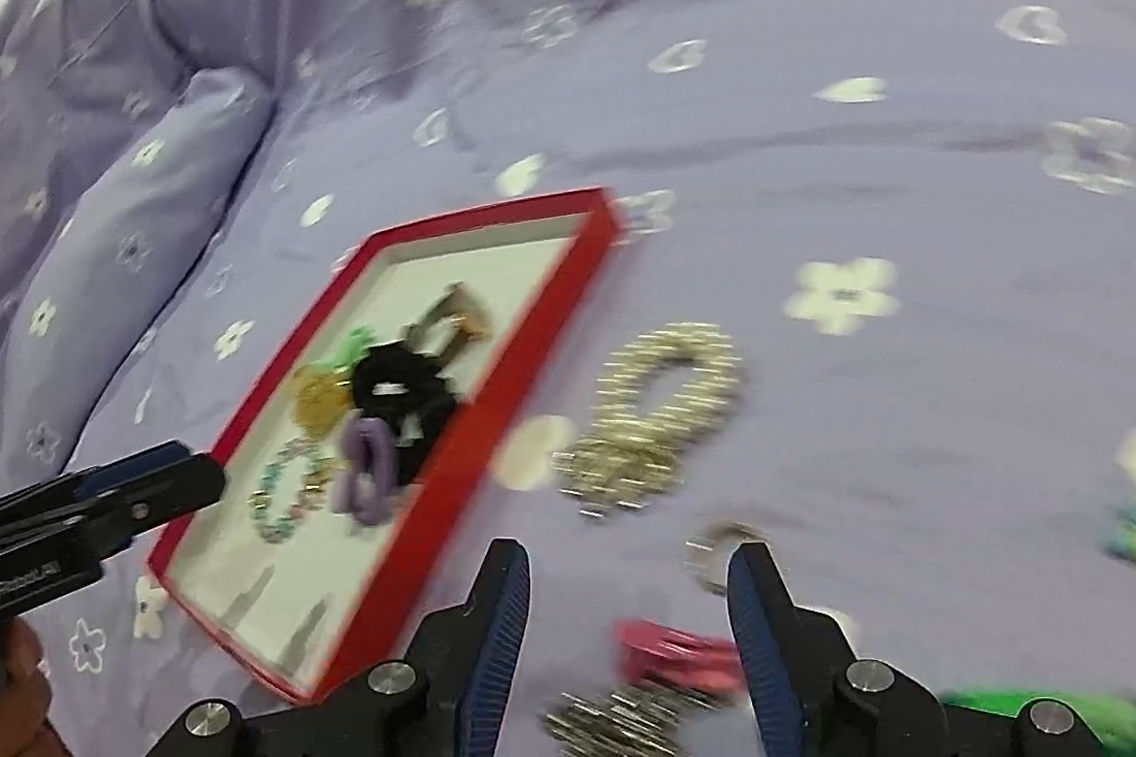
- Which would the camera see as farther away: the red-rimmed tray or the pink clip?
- The red-rimmed tray.
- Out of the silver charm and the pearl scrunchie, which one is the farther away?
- The pearl scrunchie.
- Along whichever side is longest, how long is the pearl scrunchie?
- 87 mm.
